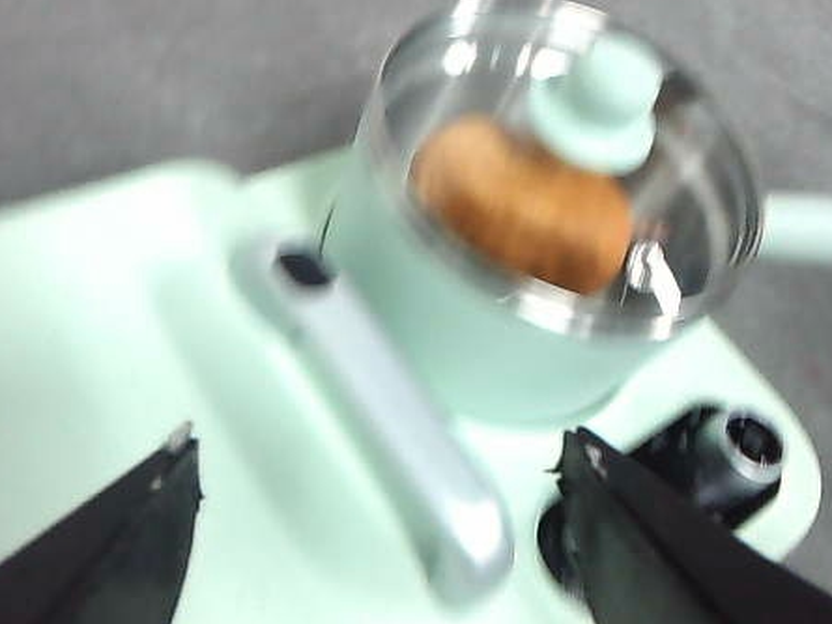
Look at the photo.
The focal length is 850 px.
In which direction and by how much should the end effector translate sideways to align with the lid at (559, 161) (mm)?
65 mm to the right
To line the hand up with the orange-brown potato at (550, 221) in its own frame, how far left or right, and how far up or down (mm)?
61 mm to the right; 28 mm down
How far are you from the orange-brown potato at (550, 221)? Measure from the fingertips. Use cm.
roughly 20.7 cm
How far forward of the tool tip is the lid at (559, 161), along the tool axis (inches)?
roughly 8.1 in
